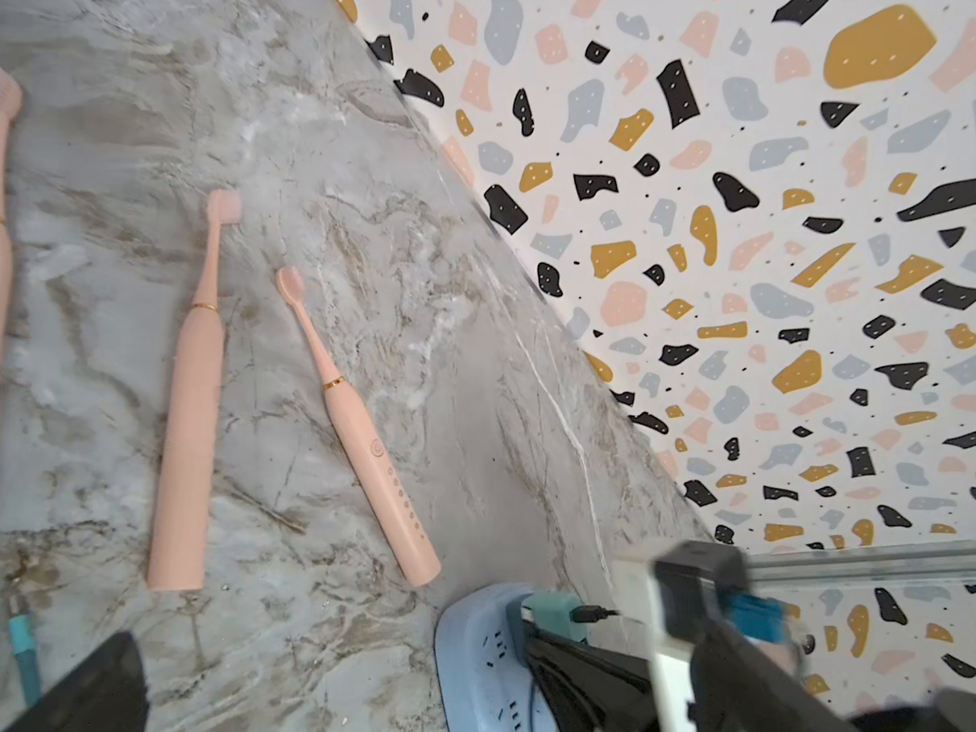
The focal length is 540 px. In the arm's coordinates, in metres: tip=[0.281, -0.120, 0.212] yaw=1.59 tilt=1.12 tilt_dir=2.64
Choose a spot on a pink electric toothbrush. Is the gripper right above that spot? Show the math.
Pink electric toothbrush: at (179, 535)
Where the gripper would land: (61, 631)
Gap right in the image ≈ 0.035 m
Gap up in the image ≈ 0.037 m
Image right, in the arm's axes = (cos(yaw), sin(yaw)) = (cos(1.59), sin(1.59)) = (-0.019, 1.000)
Image up, in the arm's axes = (-sin(yaw), cos(yaw)) = (-1.000, -0.019)
Move = gap right × image right + gap up × image up = 0.035 × (-0.019, 1.000) + 0.037 × (-1.000, -0.019) = (-0.038, 0.034) m
New position = tip + move = (0.281, -0.120) + (-0.038, 0.034) = (0.243, -0.086) m
Distance to move = √((-0.038)² + 0.034²) = 0.051 m
Lined up (within 0.02 m)? 0.051 ≥ 0.02, so no
